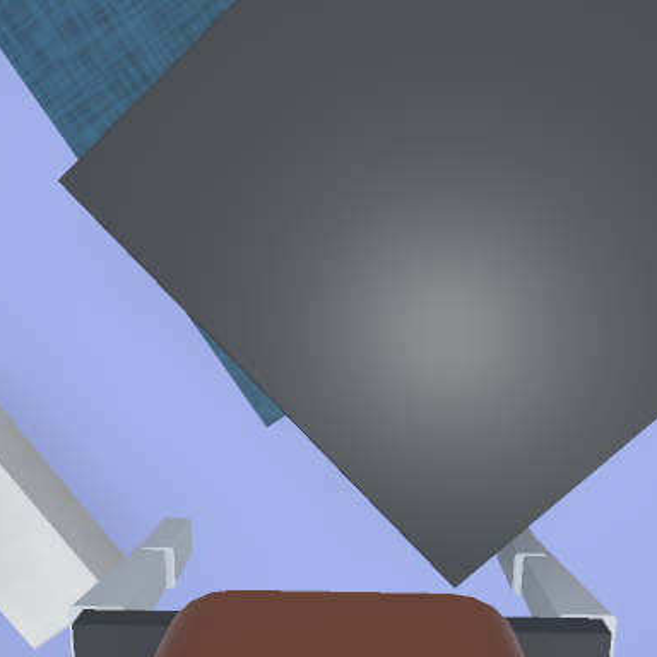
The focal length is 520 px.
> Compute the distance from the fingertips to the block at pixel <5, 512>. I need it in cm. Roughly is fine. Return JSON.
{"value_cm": 11}
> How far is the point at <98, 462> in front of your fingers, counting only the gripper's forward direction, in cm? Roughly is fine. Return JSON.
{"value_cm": 2}
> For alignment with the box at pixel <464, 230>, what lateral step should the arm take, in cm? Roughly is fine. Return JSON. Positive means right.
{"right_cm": 3}
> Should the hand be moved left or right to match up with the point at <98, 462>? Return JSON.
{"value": "left"}
